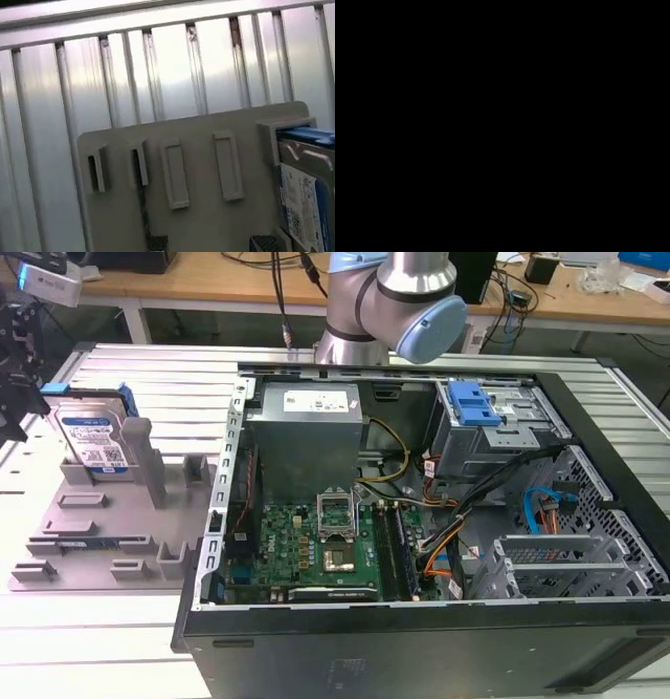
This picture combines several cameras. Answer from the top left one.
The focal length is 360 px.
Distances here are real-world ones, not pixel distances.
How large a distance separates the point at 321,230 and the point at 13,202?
0.262m

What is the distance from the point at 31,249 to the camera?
1.109 feet

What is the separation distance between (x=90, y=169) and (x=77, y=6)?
0.145m

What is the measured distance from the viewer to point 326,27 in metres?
0.323

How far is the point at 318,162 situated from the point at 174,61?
16.7 cm

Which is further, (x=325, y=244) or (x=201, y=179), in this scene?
(x=201, y=179)

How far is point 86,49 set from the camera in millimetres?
330

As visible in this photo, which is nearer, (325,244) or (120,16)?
(325,244)

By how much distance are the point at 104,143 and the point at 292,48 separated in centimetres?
19.0

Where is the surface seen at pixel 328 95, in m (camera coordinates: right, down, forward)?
(0.148, -0.029, 0.326)

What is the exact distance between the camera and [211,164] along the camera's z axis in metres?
0.320

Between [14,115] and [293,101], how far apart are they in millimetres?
253

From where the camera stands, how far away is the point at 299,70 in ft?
1.067

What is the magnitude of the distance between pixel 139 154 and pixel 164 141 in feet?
0.089

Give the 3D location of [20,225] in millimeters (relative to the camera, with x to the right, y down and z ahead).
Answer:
(-132, 89, 338)

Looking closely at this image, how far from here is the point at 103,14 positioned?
1.102 feet

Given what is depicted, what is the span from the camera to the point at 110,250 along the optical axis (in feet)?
1.079

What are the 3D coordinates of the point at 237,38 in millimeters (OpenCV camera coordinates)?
(65, -81, 330)

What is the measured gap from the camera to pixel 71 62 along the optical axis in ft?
1.085

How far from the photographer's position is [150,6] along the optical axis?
333 millimetres
